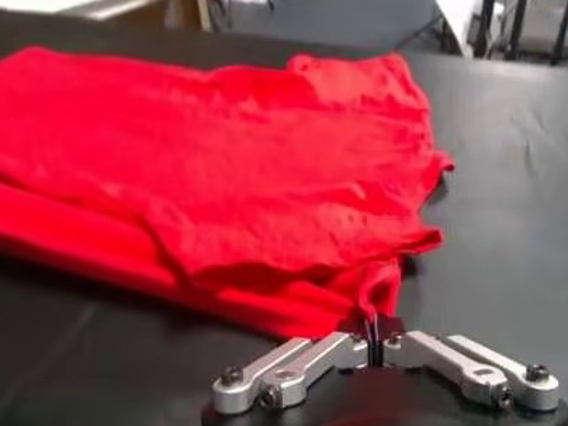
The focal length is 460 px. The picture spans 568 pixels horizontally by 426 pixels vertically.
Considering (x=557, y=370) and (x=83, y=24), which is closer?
(x=557, y=370)

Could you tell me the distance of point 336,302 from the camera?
0.810ft

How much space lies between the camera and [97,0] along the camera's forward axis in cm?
99.1

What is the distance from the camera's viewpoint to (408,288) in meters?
0.261

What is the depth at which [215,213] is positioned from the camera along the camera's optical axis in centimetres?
28.1

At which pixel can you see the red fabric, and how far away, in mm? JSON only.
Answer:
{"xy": [177, 159], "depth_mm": 341}

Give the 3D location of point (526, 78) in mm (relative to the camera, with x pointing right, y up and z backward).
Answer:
(296, 165, -531)

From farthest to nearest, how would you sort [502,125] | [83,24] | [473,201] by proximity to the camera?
[83,24] > [502,125] > [473,201]

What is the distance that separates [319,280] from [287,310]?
24 mm

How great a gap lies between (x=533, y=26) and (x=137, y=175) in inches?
155.76

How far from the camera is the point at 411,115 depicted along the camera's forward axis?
0.406 meters

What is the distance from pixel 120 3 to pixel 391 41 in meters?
2.741

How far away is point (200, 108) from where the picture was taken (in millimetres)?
405

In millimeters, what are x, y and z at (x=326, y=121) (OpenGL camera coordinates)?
(37, 76, -385)

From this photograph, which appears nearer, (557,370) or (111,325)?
(557,370)

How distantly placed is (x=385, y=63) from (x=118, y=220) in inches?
12.09

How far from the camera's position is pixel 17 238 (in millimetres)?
278

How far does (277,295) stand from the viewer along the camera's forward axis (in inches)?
9.93
